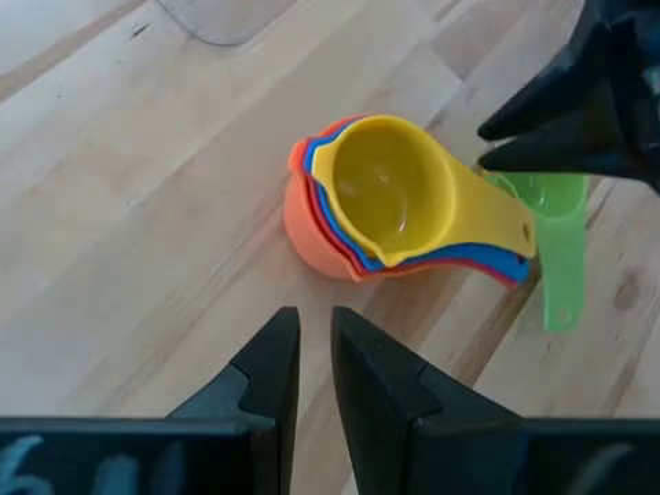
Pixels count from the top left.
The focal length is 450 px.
Should the TCP slide left or right to align with the yellow cup at pixel (392, 190)?
A: right
B: left
A
How far must I push the gripper forward so the fingertips line up with the yellow cup at pixel (392, 190)?
A: 15.5 cm
B: 8.3 cm
A
